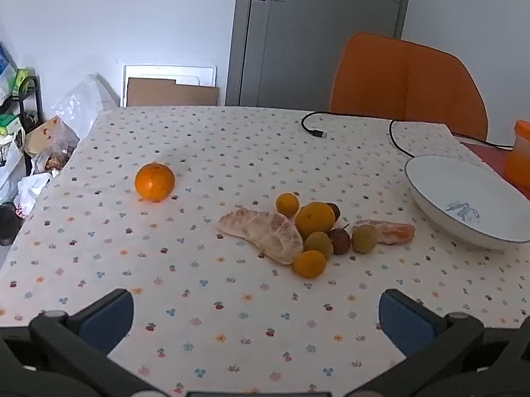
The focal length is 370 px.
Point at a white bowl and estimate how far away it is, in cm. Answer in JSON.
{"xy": [461, 196], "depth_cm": 47.9}
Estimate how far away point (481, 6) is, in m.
1.132
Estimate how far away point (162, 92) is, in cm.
170.4
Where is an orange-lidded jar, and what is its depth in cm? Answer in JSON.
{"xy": [527, 160], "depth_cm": 55.7}
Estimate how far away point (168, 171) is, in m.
0.390
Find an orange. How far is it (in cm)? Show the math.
Location: (155, 180)
Opposite edges: (135, 176), (173, 188)
Size in pixels = sqrt((173 - 135)^2 + (188 - 176)^2) = 40 px
Real size ≈ 4.2 cm
Depth = focal length * real size / size in pixels = 370 * 4.2 / 40 = 38.9 cm
